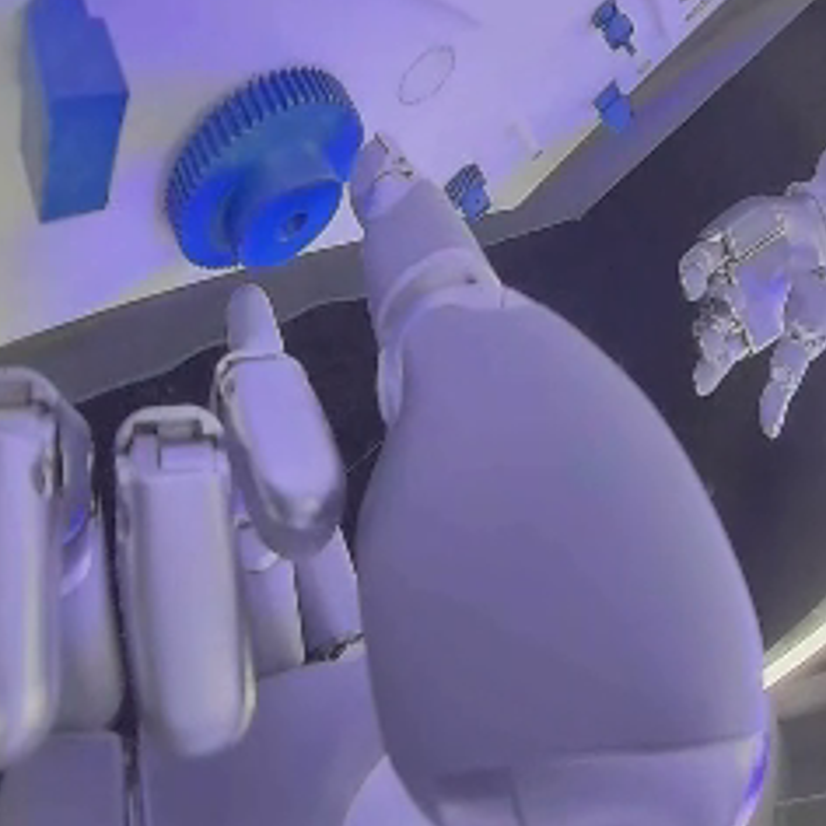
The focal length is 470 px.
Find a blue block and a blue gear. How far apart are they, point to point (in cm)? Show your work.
Blue block: at (75, 96), depth ~ 5.0 cm
Blue gear: at (260, 169), depth ~ 11.3 cm
Gap across the image ~ 1.6 cm
Depth gap = 11.3 - 5.0 = 6.3 cm
Total distance = sqrt(gap across the image**2 + depth gap**2) = sqrt(1.6**2 + 6.3**2) = 6.5 cm
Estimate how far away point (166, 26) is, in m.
0.07
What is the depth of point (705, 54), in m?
0.34
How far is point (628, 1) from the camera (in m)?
0.18
